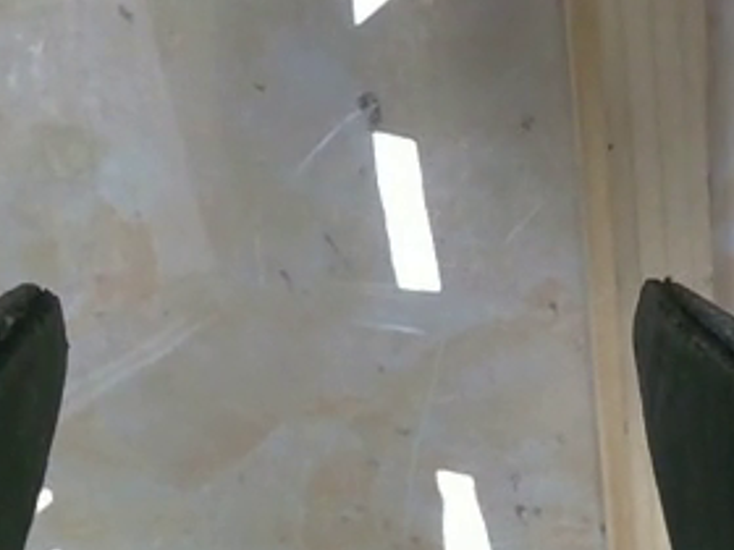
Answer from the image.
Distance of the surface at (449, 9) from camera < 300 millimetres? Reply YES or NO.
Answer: YES.
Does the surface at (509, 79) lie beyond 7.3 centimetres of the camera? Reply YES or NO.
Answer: YES.
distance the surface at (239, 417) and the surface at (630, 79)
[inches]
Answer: The distance is about 3.9 inches.
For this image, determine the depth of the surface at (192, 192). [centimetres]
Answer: Roughly 20.1 centimetres.
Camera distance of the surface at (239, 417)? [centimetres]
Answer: I'd say 22.2 centimetres.
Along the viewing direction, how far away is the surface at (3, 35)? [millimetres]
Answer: Around 195 millimetres.
